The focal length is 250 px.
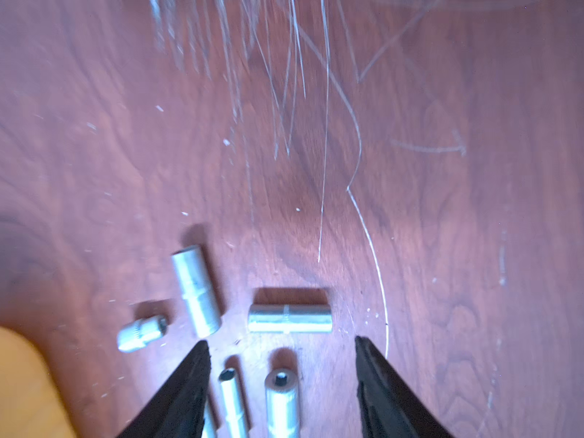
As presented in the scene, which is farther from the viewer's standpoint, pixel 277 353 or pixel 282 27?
pixel 277 353

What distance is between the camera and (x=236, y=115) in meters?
0.135

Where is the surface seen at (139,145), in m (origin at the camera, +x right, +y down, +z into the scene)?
(-0.088, -0.039, 0.139)

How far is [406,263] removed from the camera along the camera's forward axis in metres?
0.144

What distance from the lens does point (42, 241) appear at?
149 millimetres

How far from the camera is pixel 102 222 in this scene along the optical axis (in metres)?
0.147

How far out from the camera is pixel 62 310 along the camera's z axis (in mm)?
155

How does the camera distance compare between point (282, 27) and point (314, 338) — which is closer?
point (282, 27)

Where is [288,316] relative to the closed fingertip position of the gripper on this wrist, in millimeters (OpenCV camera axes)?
(-1, 2, 43)

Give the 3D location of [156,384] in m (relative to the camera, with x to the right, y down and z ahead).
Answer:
(-0.089, 0.101, 0.160)

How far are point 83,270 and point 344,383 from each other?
17.6cm

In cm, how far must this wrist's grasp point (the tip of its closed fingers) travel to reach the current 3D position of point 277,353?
6.6

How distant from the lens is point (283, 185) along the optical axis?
140mm

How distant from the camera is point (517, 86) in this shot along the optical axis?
5.09 inches

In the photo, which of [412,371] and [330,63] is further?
[412,371]

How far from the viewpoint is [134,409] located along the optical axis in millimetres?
163

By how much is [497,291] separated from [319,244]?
4.18 inches

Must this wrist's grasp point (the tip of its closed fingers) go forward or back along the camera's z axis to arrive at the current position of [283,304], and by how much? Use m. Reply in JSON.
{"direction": "forward", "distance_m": 0.050}

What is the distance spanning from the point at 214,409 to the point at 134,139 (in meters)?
0.165

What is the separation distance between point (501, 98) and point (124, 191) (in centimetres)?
21.4

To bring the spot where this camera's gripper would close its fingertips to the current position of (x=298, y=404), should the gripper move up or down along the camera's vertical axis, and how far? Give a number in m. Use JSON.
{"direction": "down", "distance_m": 0.061}

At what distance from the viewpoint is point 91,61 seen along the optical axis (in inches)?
5.27

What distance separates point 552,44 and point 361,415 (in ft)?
0.613

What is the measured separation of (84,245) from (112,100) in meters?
0.083

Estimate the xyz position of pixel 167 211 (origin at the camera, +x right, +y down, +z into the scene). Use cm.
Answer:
(-7.4, -0.4, 14.5)
